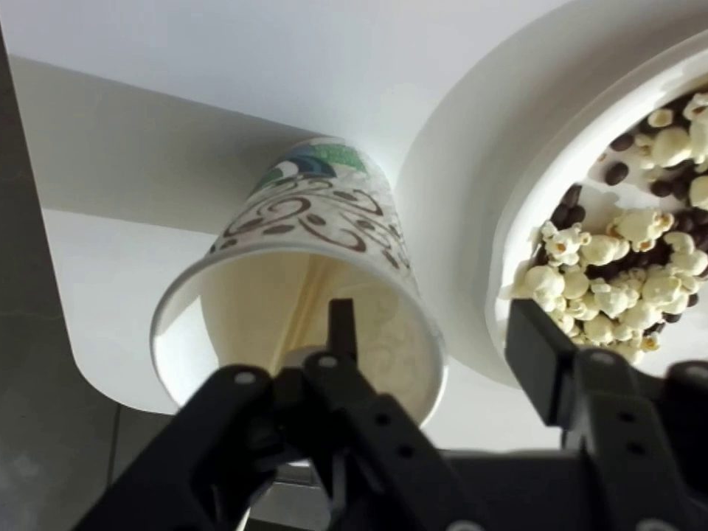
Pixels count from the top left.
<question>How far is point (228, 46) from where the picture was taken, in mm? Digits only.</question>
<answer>218</answer>
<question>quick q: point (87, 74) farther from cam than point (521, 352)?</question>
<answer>Yep</answer>
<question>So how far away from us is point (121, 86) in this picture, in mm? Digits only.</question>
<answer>229</answer>
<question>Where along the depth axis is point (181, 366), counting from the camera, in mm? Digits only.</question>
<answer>159</answer>
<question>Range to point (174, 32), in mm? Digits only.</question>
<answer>216</answer>
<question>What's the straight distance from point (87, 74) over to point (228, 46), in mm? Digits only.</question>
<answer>63</answer>
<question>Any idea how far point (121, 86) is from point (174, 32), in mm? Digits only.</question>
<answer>35</answer>
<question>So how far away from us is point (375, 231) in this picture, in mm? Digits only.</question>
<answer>158</answer>
